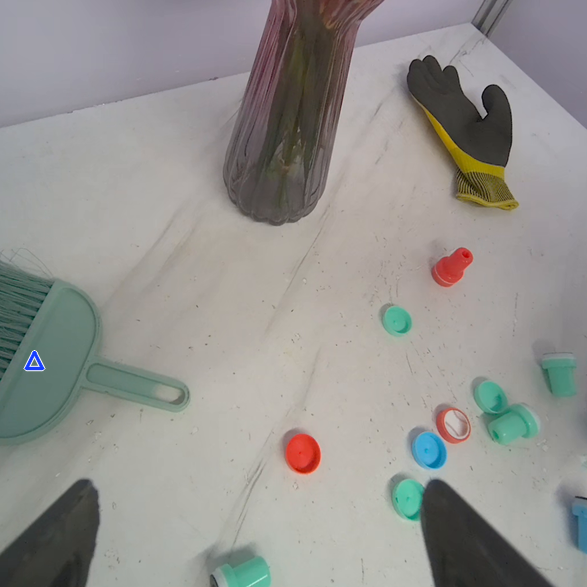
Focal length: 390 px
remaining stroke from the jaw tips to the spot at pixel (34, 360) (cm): 17.1
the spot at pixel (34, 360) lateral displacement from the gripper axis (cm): left 17.3
